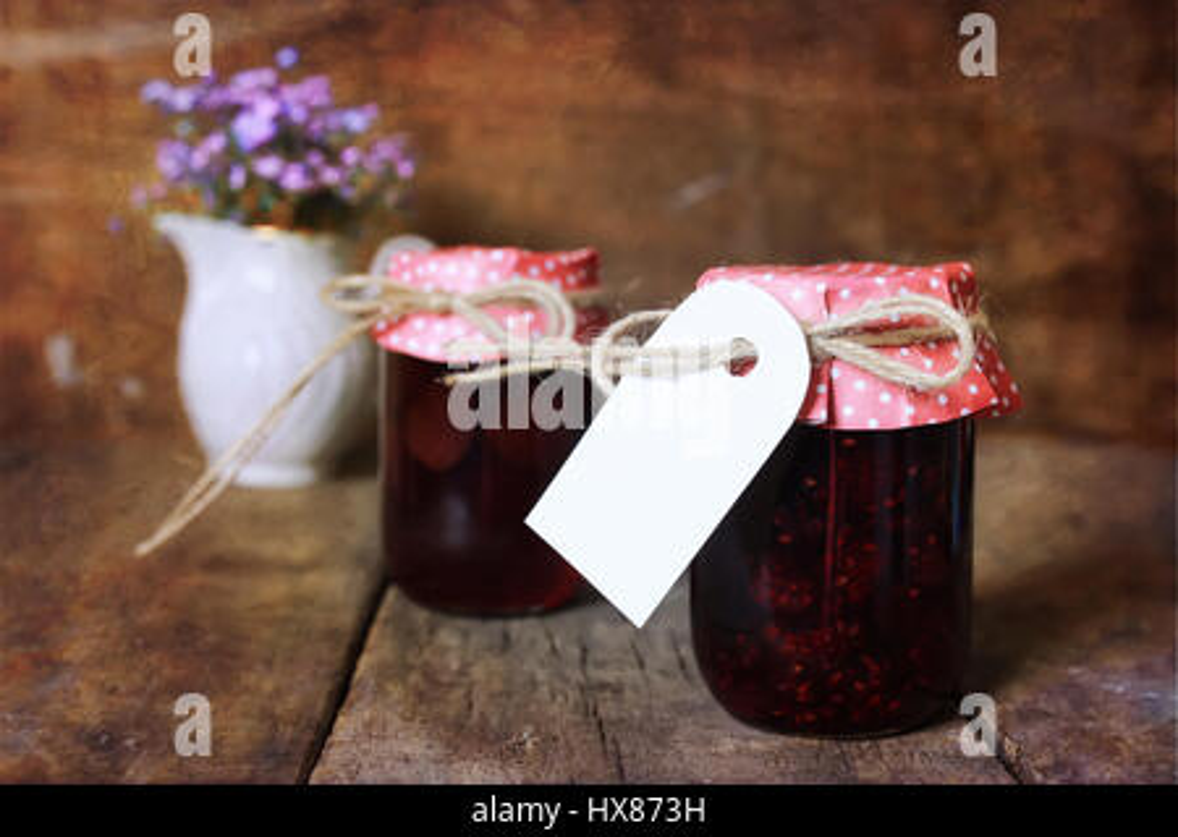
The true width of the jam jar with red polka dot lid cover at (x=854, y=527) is 0.057 m.
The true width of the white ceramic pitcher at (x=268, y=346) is 0.099 m.
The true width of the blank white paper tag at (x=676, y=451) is 0.038 m.
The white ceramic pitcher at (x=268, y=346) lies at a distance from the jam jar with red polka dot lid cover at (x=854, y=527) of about 0.314 m.
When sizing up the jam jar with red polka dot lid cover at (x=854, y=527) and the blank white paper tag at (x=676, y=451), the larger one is the jam jar with red polka dot lid cover.
